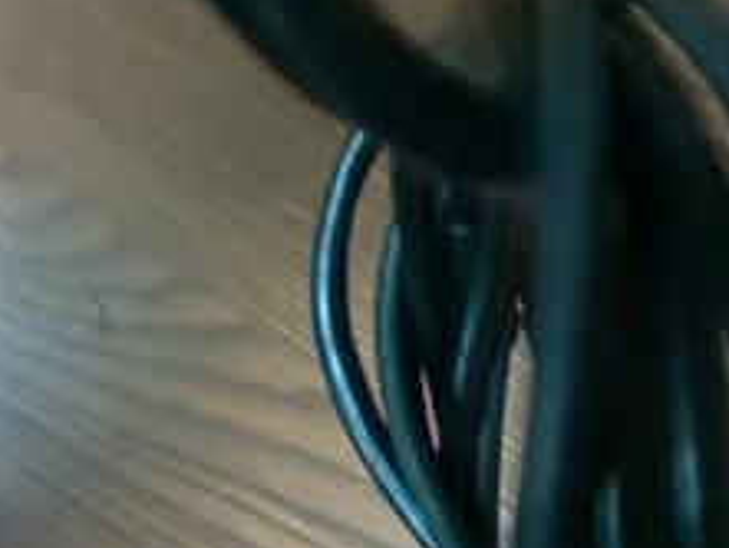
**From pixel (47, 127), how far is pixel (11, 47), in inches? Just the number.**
1.7

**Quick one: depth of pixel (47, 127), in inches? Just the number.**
16.7

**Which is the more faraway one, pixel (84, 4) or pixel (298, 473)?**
pixel (84, 4)

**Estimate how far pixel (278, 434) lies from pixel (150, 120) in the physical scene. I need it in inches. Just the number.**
4.9

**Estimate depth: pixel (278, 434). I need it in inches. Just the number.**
13.6

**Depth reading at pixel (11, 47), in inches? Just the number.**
17.4

